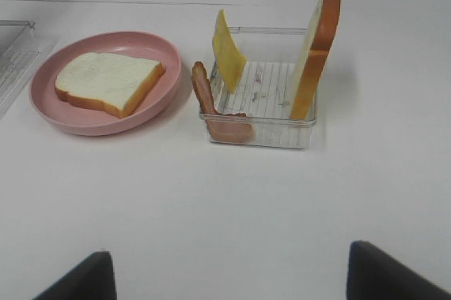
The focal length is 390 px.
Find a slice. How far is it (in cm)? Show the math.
Position in the image: (109, 82)
Endpoints: (58, 75), (148, 90)
Apparent span = sqrt((148 - 58)^2 + (90 - 75)^2) = 91 px
True span: about 12.8 cm
Distance from the camera = focal length * true span / apparent span = 390 * 12.8 / 91 = 54.9 cm
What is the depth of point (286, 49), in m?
0.569
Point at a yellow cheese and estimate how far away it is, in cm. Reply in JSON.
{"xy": [230, 62], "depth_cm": 54.1}
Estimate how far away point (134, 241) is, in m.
0.401
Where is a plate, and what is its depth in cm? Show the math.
Position in the image: (74, 120)
Endpoints: (32, 102), (181, 65)
Apparent span = sqrt((181 - 32)^2 + (102 - 65)^2) = 154 px
True span: about 20.0 cm
Distance from the camera = focal length * true span / apparent span = 390 * 20.0 / 154 = 50.6 cm
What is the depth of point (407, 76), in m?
0.541
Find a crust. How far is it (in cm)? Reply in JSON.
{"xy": [85, 103], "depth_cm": 52.1}
